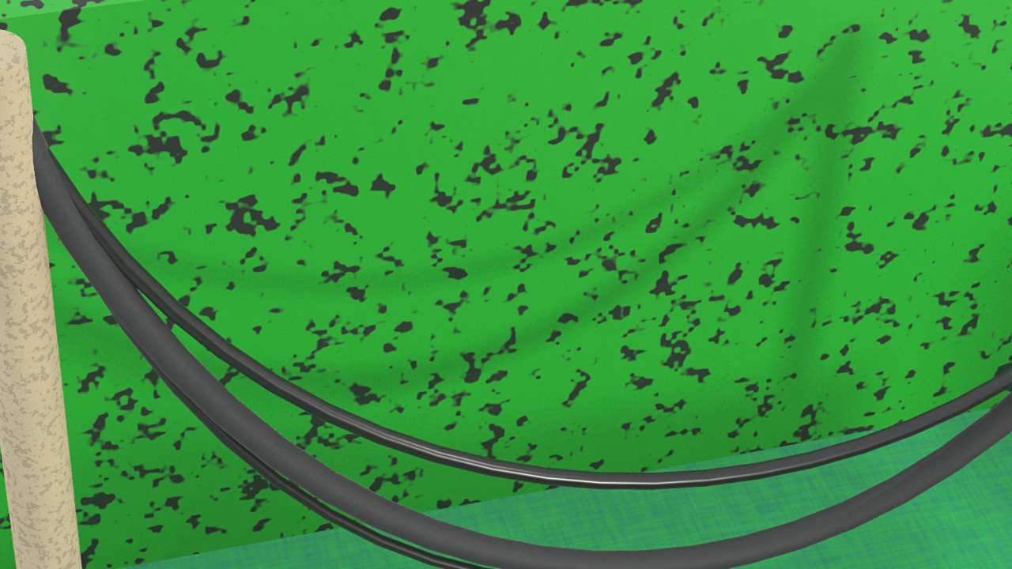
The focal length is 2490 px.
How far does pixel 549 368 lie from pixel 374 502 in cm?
25.3

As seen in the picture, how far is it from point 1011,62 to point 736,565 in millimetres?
285

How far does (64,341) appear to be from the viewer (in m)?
1.079

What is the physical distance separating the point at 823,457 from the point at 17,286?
330 millimetres

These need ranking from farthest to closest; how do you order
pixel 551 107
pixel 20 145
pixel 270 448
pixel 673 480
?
pixel 551 107 → pixel 673 480 → pixel 270 448 → pixel 20 145

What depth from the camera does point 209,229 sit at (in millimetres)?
1060

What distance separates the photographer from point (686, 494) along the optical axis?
1233mm

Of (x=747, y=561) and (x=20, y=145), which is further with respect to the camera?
(x=747, y=561)

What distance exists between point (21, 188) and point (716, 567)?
345 mm

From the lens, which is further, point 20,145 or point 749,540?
point 749,540

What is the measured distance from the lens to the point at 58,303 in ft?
3.490

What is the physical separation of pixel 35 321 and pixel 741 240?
420mm

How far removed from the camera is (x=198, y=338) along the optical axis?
86.2 cm

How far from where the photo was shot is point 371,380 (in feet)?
3.763

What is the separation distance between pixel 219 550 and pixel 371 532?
10.25 inches

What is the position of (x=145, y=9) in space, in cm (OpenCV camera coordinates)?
(-14.1, -10.8, 97.8)

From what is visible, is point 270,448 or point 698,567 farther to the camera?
point 698,567

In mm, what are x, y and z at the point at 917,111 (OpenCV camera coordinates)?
(187, -79, 1133)

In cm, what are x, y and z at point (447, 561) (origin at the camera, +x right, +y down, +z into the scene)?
(-2.3, 10.8, 96.9)

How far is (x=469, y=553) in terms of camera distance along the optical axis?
961 mm

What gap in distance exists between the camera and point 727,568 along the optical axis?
100.5cm

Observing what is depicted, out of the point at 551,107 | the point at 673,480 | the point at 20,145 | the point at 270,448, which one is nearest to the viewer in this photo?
the point at 20,145

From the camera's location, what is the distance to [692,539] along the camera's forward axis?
121.0 centimetres
